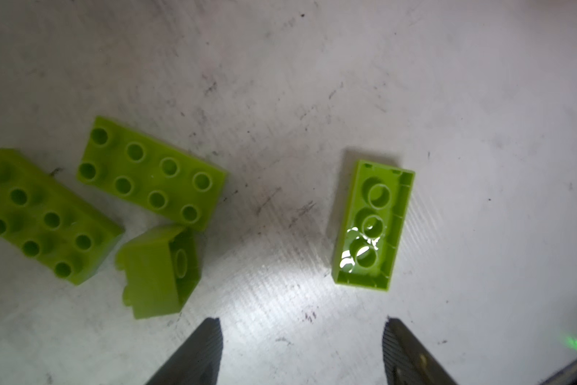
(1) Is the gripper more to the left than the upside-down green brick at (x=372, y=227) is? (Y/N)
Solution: Y
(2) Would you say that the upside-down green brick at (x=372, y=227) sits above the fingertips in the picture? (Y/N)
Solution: Y
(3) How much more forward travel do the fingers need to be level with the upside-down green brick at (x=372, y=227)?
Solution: approx. 49 mm
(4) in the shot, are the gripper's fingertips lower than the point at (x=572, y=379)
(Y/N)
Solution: N
